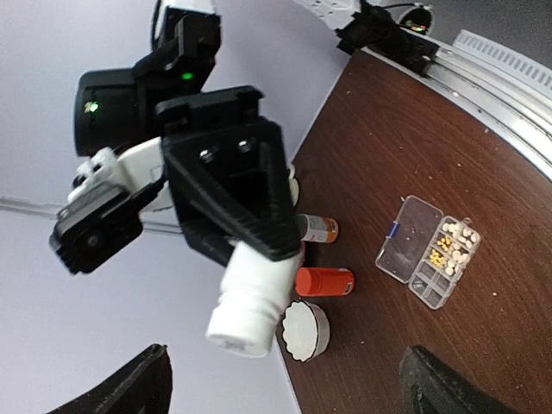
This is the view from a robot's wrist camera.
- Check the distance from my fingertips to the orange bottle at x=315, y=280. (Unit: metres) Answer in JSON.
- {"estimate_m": 0.408}
